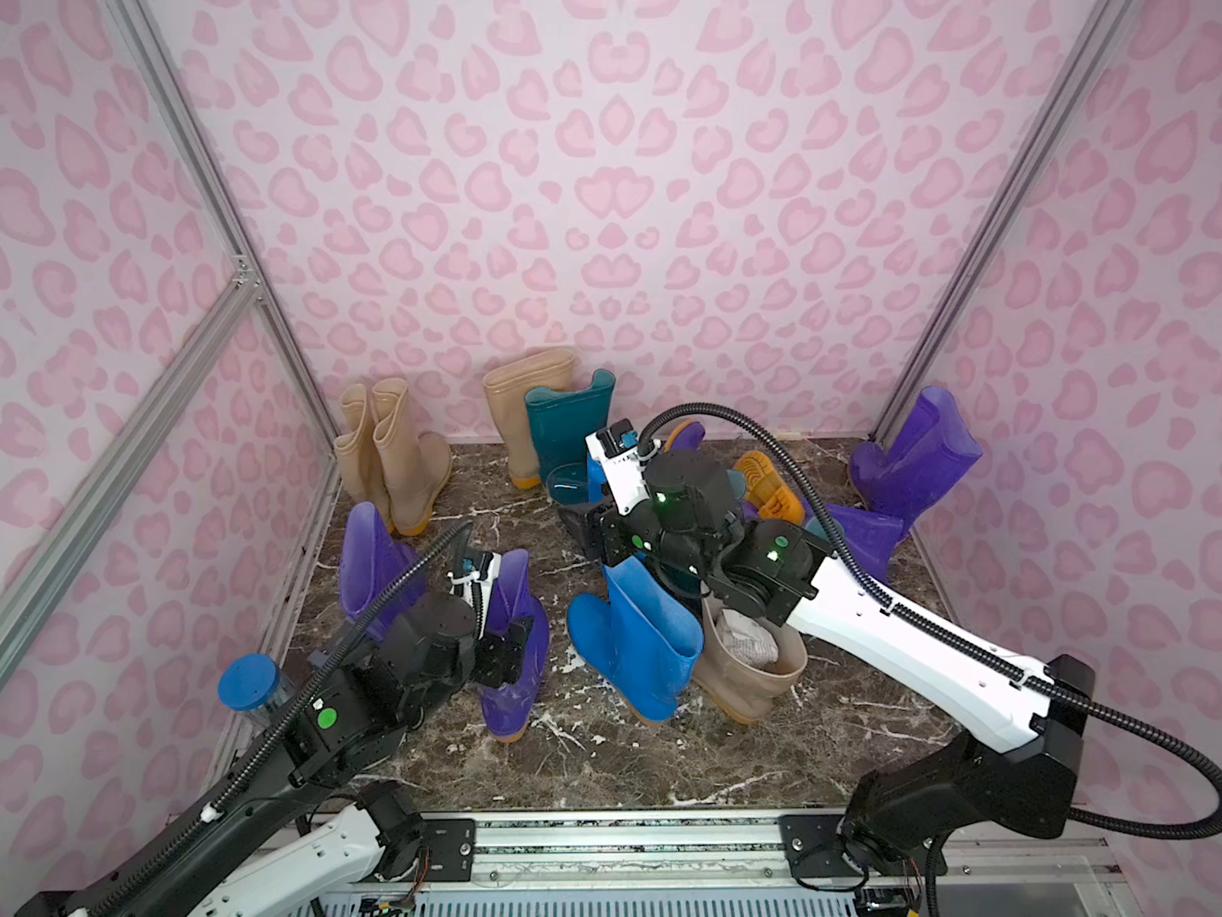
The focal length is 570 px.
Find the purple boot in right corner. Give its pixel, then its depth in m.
(897, 477), 1.003 m
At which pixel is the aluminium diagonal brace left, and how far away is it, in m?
(151, 414), 0.723 m
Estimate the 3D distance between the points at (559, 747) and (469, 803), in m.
0.14
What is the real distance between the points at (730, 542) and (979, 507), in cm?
73.7
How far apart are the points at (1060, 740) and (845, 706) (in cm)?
50.8
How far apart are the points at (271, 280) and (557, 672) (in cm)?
82.3
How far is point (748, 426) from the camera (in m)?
0.46
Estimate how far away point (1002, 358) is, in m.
0.93
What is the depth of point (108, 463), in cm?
66.5
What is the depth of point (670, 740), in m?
0.84
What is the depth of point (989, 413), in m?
0.96
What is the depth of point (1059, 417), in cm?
83.7
